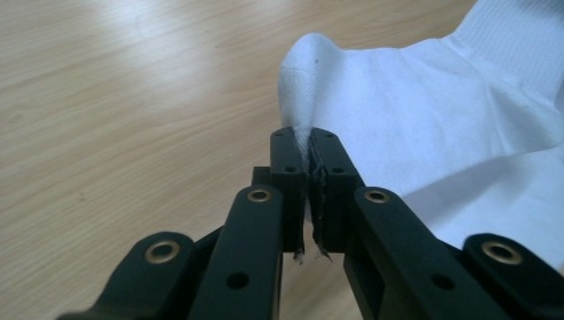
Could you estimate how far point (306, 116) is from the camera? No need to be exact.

0.12 meters.

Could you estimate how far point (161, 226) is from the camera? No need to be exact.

0.16 meters.

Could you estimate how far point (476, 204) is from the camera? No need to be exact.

0.18 meters.

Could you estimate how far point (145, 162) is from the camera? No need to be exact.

0.19 meters.

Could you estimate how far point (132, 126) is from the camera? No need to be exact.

0.20 meters.

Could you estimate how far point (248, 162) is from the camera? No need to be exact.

0.19 meters.

